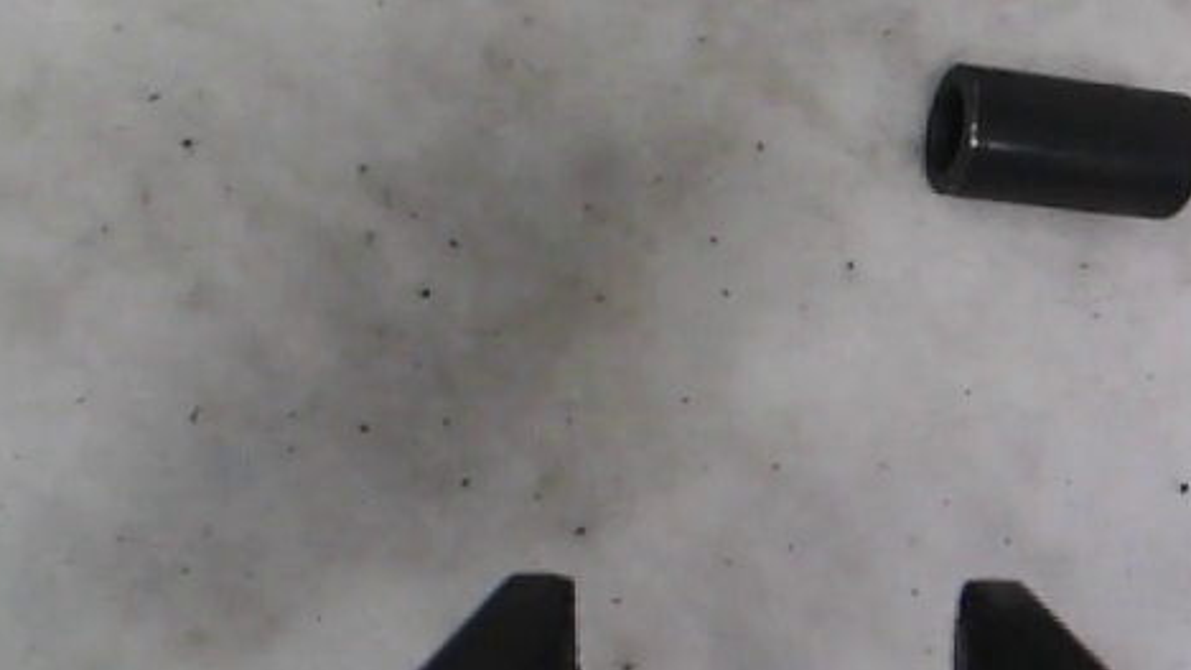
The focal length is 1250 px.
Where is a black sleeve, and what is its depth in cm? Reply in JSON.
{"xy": [1067, 141], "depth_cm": 16.4}
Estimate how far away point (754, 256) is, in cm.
16.9
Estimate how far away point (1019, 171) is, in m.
0.164
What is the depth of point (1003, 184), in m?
0.165
